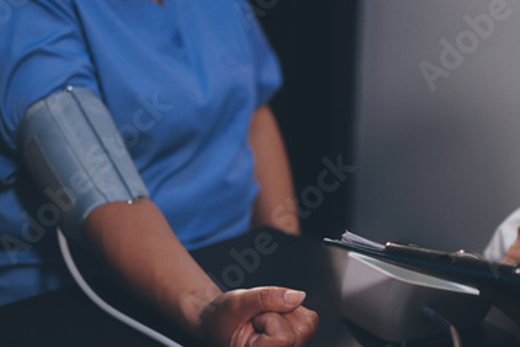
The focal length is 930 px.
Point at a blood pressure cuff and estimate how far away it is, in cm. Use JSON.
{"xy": [77, 156], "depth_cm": 114.2}
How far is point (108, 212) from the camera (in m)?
1.14
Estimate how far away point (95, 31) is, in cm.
128.0
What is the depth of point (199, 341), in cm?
104.1
